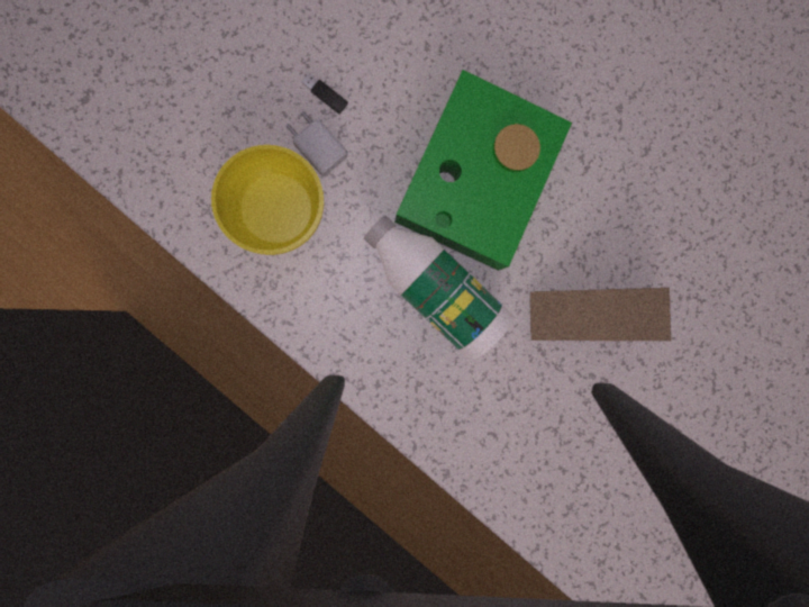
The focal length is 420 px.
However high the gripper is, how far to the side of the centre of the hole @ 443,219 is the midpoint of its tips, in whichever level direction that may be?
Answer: 113 mm.
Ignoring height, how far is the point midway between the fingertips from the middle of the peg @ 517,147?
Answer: 202 mm.
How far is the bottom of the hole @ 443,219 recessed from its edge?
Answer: 12 mm.
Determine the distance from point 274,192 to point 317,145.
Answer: 61 mm.
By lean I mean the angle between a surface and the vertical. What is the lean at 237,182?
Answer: 29°.
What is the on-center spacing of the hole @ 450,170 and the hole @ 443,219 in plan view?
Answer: 46 mm.
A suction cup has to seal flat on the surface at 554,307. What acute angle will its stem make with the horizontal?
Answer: 66°.
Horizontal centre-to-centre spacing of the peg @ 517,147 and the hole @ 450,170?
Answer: 64 mm.
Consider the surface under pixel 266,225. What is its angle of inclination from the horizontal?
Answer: 0°.
